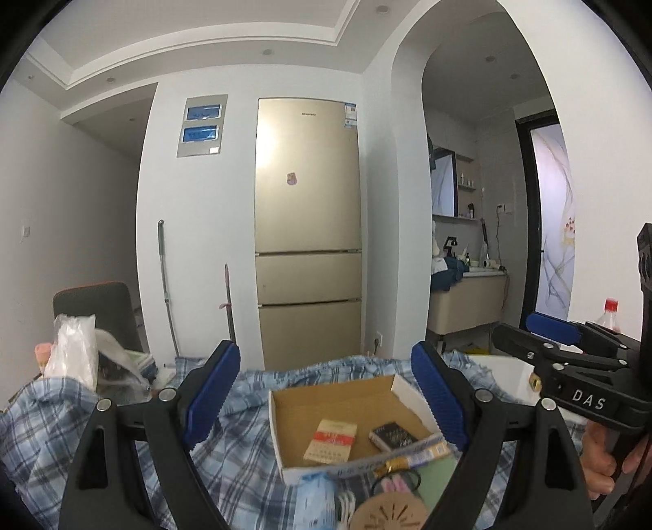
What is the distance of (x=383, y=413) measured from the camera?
0.378 m

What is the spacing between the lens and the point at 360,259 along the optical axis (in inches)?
49.22

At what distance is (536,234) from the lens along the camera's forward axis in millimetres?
1454

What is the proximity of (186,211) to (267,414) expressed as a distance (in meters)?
1.538

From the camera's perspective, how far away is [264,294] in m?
1.170

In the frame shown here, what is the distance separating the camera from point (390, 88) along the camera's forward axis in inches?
49.03

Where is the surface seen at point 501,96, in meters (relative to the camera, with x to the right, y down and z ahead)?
(1.475, -1.508, 1.295)

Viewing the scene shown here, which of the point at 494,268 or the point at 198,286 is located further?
the point at 494,268

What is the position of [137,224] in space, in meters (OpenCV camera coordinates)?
(-1.338, -0.364, 1.386)

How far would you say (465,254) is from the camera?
1.970 m

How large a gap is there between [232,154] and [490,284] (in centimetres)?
204.9

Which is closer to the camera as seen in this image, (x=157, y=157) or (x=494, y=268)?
(x=157, y=157)

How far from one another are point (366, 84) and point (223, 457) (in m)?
2.216

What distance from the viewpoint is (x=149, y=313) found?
4.853 feet

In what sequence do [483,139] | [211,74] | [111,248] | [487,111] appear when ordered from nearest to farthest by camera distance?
1. [211,74]
2. [487,111]
3. [483,139]
4. [111,248]

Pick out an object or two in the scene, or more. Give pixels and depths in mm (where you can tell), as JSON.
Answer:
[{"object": "gold refrigerator", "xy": [308, 228], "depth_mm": 1173}, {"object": "white plastic bag", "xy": [73, 354]}, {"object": "shallow cardboard box", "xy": [285, 457]}, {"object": "dark chair", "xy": [102, 305]}, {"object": "red-and-white pack", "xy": [331, 442], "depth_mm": 282}, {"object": "small black pack", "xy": [393, 435], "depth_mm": 293}]

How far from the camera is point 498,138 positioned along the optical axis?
5.383 ft

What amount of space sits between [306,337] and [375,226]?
2.919ft
